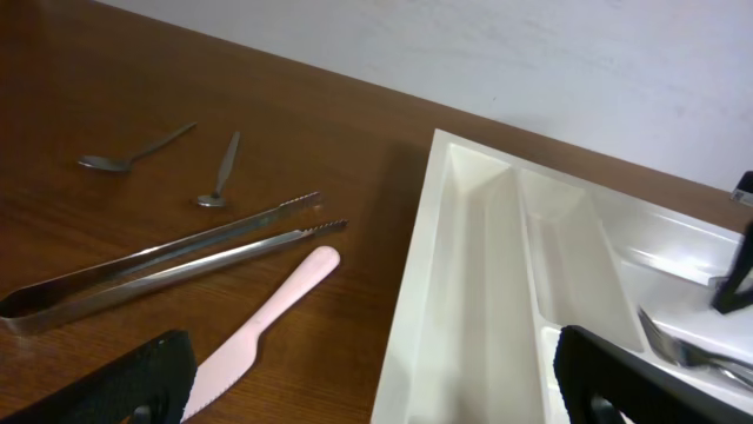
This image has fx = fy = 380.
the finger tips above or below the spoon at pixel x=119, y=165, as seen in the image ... Below.
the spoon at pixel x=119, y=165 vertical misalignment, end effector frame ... Down: 3.5 cm.
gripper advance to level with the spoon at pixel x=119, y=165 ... 23.9 cm.
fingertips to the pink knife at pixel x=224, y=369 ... Left: 8.9 cm; down: 10.7 cm; forward: 8.8 cm.
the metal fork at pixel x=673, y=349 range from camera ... 32.9 cm.
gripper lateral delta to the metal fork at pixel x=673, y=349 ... Right: 25.8 cm.
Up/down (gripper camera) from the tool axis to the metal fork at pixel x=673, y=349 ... Down.
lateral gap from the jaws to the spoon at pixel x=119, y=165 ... Left: 22.3 cm.
